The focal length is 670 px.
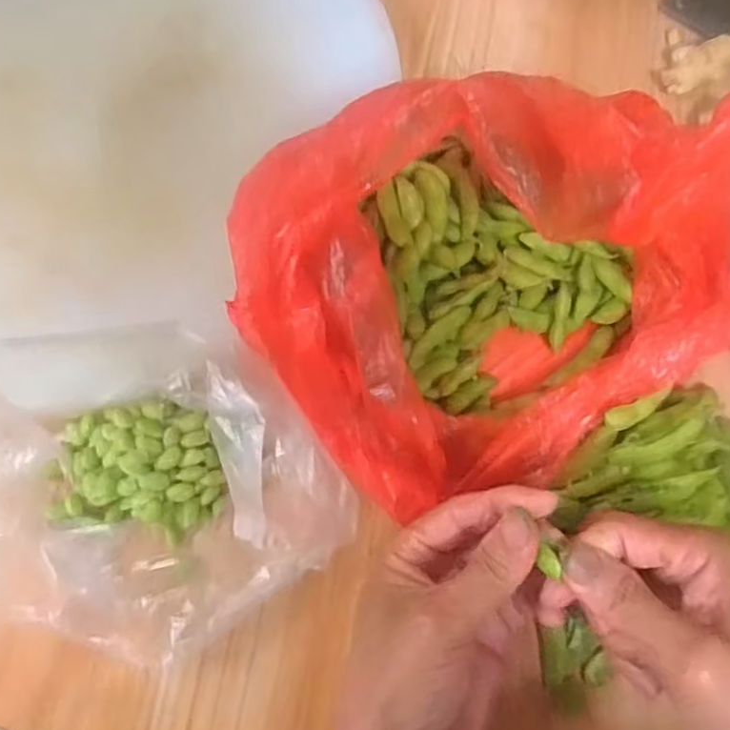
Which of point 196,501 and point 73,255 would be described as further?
point 73,255

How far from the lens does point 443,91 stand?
326 millimetres

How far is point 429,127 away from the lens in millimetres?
332

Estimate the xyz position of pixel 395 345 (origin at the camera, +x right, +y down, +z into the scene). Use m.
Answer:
(0.016, -0.010, 0.343)

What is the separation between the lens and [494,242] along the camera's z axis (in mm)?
409

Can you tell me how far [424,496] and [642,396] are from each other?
0.13 metres

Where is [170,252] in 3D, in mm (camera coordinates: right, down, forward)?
(-125, -74, 442)

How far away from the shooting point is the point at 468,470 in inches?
14.42

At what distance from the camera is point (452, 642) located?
278mm

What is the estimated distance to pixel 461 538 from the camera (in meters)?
0.31

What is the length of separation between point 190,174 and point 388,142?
17.6cm

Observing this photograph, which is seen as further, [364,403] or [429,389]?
[429,389]

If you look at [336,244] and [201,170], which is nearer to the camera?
[336,244]

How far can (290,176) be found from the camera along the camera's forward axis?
333 millimetres

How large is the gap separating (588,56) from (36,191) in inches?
15.46

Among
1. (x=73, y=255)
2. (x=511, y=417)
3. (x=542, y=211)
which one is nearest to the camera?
(x=542, y=211)

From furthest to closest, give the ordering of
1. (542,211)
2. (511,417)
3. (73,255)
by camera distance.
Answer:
(73,255) → (511,417) → (542,211)

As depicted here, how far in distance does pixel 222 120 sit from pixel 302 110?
54mm

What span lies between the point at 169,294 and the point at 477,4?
314mm

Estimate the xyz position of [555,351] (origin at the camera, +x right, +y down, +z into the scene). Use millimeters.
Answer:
(117, -9, 406)

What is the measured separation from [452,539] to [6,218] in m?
0.34

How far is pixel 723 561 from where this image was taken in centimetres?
27.2

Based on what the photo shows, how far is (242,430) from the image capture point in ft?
1.00
